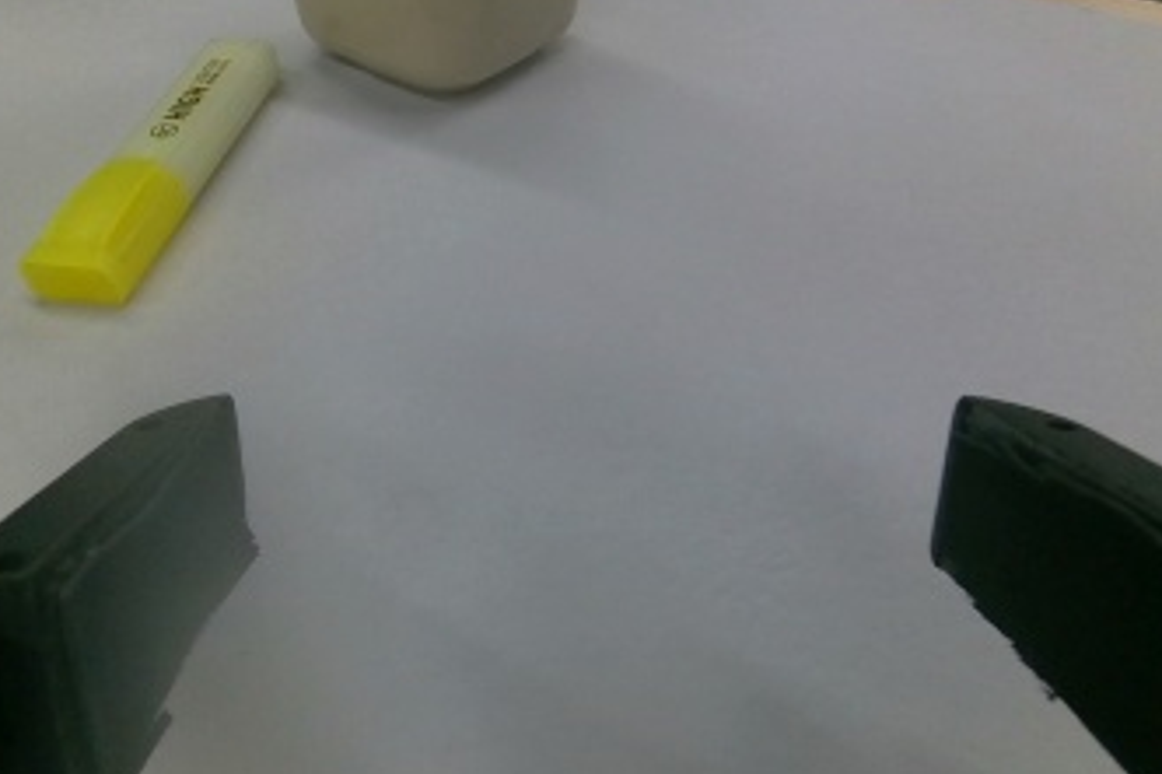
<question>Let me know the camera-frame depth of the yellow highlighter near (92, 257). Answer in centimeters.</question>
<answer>That's 17.1 centimeters.</answer>
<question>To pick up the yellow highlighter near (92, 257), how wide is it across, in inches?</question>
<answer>0.9 inches</answer>
